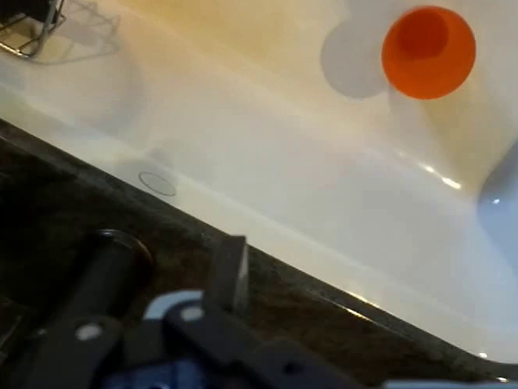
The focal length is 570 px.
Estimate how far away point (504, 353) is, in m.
0.457
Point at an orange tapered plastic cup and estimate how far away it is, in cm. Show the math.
Pixel: (428, 48)
Edge pixels: (382, 52), (475, 52)
Span in the image = 475 − 382 = 93 px
Physical span ≈ 8.2 cm
Depth = focal length × physical span / span in the image = 570 × 8.2 / 93 = 50.3 cm
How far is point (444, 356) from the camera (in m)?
0.442
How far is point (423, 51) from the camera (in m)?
0.506
